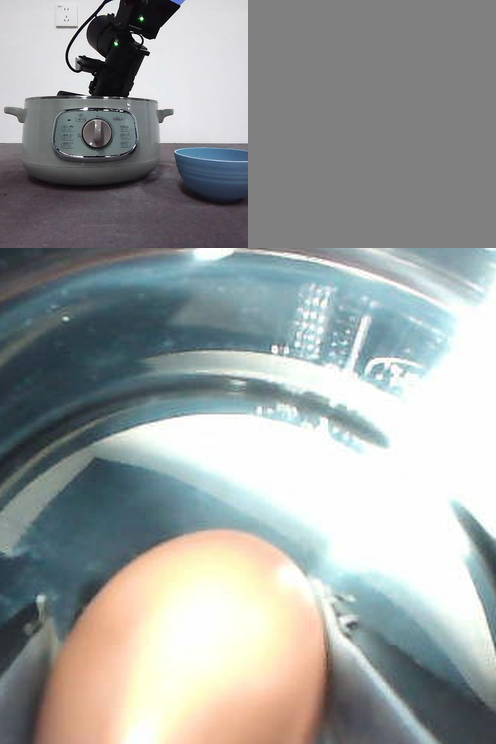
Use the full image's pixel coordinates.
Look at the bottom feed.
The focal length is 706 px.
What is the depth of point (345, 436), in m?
0.16
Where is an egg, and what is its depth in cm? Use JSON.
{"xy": [184, 694], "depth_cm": 9.5}
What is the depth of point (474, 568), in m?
0.15
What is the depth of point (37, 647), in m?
0.12
